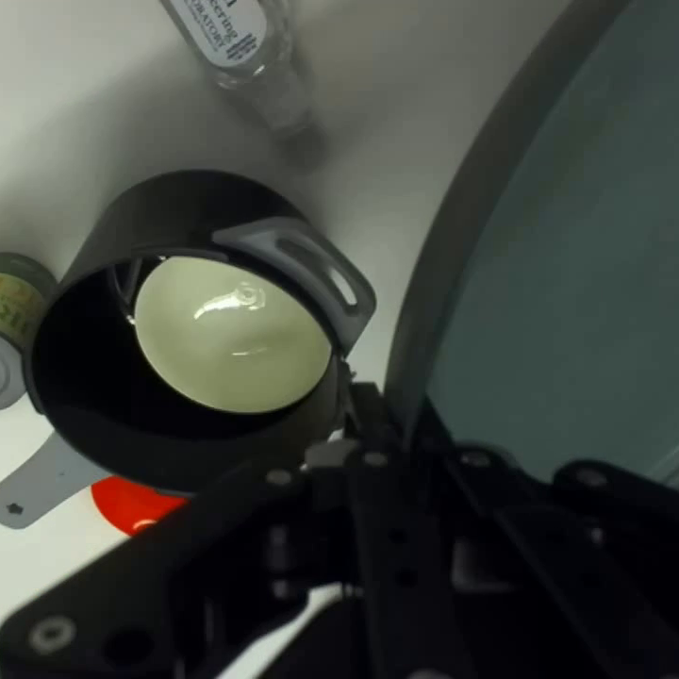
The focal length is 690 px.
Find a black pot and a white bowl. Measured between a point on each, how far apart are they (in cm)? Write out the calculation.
Black pot: pixel (187, 207), depth ≈ 24.5 cm
White bowl: pixel (234, 330), depth ≈ 30.4 cm
Gap across the image ≈ 4.5 cm
Depth gap = 30.4 - 24.5 = 5.9 cm
Straight-line distance = sqrt(gap across the image^2 + depth gap^2) = sqrt(4.5^2 + 5.9^2) = 7.4 cm
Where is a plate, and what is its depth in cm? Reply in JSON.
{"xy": [638, 246], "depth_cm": 17.1}
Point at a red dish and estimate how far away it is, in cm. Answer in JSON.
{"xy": [129, 505], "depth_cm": 38.2}
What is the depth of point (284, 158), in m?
0.291
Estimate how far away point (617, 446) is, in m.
0.200
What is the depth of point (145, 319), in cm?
29.0
